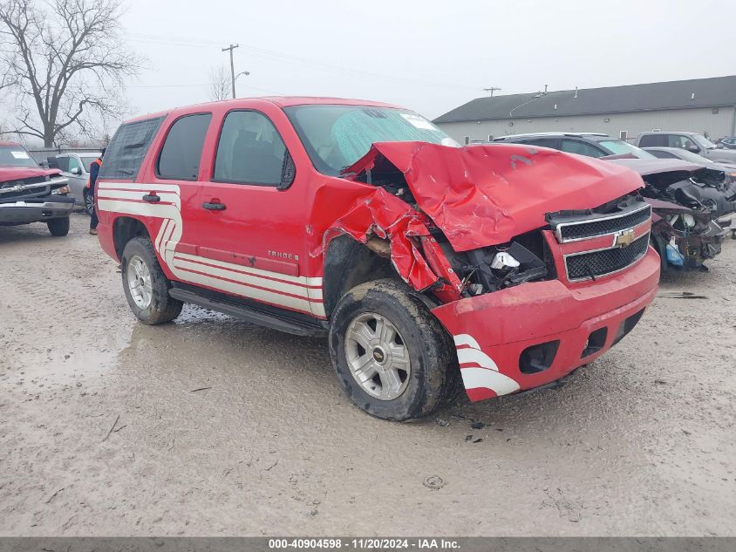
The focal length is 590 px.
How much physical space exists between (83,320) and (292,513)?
414cm

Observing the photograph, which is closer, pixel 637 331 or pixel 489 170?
pixel 489 170

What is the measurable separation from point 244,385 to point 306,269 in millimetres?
1022

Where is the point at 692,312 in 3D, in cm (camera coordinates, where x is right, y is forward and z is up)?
(306, 556, -35)

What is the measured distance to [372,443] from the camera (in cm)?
329

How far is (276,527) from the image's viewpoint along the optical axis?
2.60 metres

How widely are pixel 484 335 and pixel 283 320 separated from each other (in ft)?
5.58

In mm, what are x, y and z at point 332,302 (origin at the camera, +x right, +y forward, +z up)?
(-227, 3791, -168)

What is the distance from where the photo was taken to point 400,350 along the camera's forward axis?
11.0ft

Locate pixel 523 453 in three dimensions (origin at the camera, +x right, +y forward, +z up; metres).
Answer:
(0.83, 3.16, -0.95)

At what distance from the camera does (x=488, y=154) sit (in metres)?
3.44

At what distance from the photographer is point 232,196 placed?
4.26m

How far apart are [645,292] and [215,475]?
2.65 m

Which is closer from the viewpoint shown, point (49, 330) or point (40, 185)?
point (49, 330)

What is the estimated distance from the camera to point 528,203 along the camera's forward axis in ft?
10.3

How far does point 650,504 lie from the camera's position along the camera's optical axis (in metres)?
2.67

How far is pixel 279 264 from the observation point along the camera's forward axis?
13.1 feet

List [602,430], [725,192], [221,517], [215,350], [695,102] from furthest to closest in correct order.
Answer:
[695,102] → [725,192] → [215,350] → [602,430] → [221,517]

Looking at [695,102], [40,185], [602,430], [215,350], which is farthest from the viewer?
[695,102]

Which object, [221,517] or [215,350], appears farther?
[215,350]

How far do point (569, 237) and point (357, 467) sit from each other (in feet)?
5.35

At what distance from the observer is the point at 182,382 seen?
14.0ft

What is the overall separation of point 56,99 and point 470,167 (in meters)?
37.7
